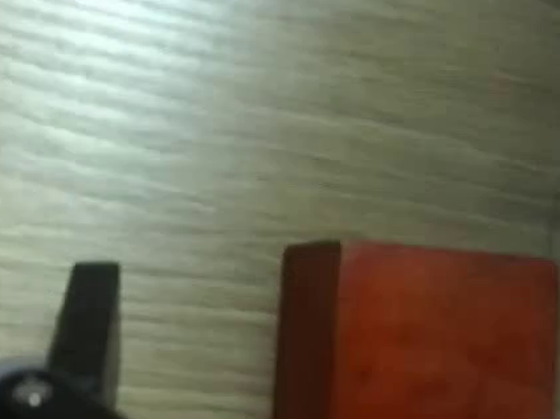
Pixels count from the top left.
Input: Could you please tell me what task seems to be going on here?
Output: Possibly picking up a block
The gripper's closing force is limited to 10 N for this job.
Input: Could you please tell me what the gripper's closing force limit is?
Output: 10 N
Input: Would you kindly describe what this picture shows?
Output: A slightly blurry close-up shows a reddish-orange block at the lower right and a dark gripper finger at the lower left, against a light wood-grain surface.
Input: Of the two, the point at 297,86 and the orange block near 441,366, which one is farther back? Use a full sentence.
Output: Comparing the point at 297,86 with the orange block near 441,366, the object at greater depth is the point at 297,86.
